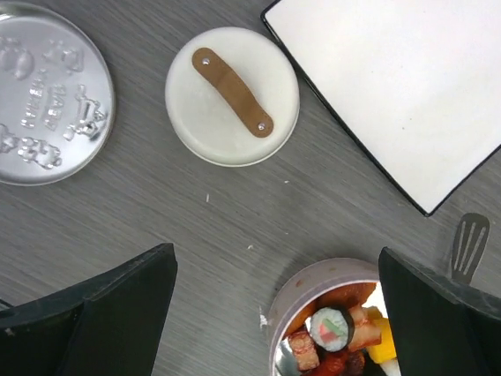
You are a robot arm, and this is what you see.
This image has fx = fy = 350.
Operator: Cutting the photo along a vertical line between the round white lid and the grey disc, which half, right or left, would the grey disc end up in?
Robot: Left.
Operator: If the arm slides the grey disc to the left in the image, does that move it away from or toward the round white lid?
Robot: Away from.
